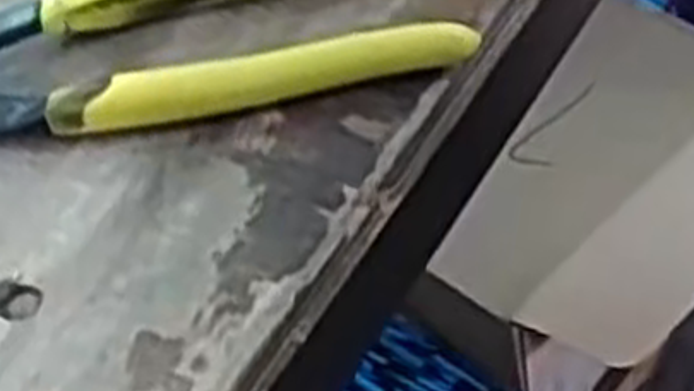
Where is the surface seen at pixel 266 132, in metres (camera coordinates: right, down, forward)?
(-0.020, -0.016, 0.342)

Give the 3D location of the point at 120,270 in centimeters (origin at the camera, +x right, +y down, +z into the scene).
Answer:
(-5.2, 1.7, 32.3)

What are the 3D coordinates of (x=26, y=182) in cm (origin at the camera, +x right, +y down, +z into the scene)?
(-7.8, -0.3, 34.5)

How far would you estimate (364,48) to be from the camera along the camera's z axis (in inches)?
13.35

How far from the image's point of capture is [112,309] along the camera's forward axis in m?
0.314

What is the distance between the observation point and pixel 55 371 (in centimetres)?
30.6

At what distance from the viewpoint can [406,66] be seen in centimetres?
34.1

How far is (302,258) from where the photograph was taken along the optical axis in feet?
1.036

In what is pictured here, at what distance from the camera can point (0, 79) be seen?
362 millimetres

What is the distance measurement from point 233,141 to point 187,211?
0.023 metres

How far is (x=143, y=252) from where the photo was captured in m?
0.325

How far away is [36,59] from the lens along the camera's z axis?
0.365 meters

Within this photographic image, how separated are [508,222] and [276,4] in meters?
0.659

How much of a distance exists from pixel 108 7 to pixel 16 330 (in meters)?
0.095

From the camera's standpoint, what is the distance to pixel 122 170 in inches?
13.44
